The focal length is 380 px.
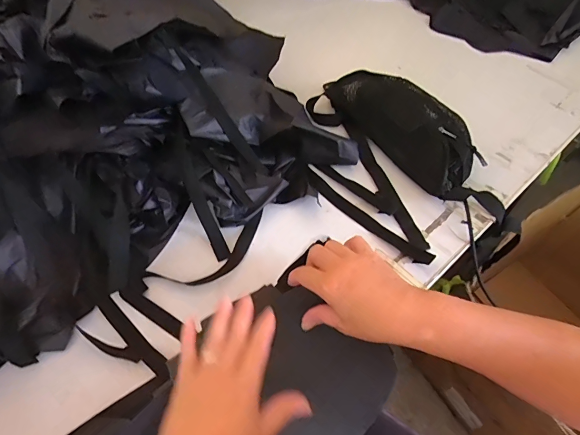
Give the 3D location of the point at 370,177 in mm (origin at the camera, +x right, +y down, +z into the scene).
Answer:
(130, -65, 606)

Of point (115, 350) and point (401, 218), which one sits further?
point (401, 218)

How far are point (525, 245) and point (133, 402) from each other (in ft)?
3.950

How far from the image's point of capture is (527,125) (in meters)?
0.659

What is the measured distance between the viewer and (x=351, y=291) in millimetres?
356

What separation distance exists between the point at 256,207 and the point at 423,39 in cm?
51.1

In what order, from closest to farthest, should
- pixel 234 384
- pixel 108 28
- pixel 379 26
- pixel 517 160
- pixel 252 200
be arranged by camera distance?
1. pixel 234 384
2. pixel 108 28
3. pixel 252 200
4. pixel 517 160
5. pixel 379 26

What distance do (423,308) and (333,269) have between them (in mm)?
91

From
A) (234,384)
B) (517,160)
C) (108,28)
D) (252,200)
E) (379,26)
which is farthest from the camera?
(379,26)

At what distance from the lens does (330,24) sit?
0.879m

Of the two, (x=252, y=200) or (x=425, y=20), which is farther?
(x=425, y=20)

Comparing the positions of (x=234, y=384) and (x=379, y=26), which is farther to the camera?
(x=379, y=26)

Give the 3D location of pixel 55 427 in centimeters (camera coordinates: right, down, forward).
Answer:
(-26.5, 23.8, 42.5)

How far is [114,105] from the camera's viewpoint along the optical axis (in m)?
0.513

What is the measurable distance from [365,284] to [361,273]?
0.47 inches

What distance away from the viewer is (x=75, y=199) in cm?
49.3

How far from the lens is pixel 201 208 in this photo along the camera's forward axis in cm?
53.7

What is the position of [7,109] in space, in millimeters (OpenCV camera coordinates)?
(-359, -137, 479)

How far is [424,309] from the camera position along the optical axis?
1.104 ft

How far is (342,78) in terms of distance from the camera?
2.260ft

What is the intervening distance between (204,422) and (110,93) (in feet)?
1.409

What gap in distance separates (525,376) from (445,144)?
1.108 ft

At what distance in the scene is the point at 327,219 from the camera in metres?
0.574
